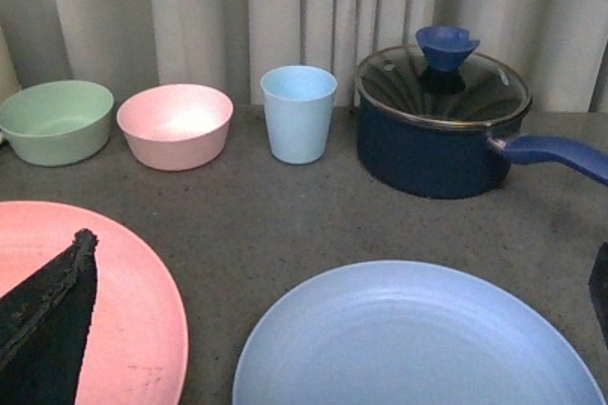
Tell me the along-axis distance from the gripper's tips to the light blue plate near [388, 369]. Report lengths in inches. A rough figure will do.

7 inches ahead.

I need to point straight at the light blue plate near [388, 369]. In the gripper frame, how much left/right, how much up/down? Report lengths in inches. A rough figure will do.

It's 2 inches to the right and 11 inches down in the gripper's frame.

